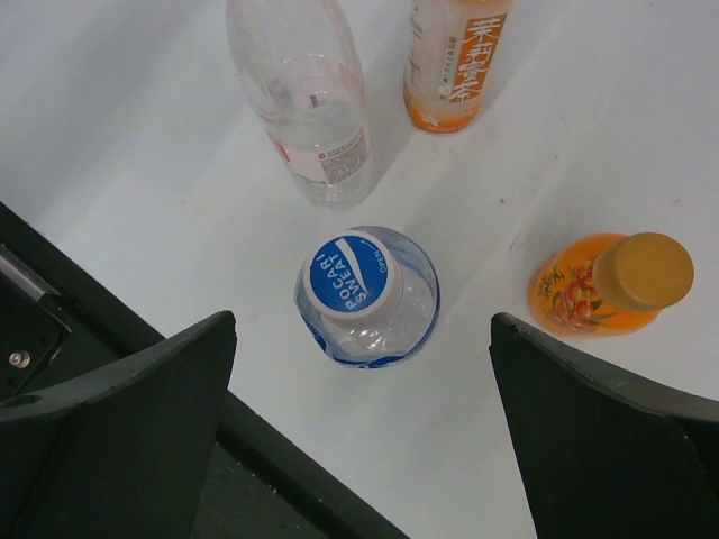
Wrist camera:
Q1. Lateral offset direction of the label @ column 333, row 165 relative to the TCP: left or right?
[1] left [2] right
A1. 1

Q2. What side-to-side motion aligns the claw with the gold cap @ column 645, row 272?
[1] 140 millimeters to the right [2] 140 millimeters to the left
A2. 1

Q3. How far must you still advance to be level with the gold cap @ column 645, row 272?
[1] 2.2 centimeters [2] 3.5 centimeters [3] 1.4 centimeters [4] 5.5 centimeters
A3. 4

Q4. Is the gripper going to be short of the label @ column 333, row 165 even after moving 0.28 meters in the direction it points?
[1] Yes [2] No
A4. 2

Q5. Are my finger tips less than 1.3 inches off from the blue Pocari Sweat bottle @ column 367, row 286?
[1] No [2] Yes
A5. 2

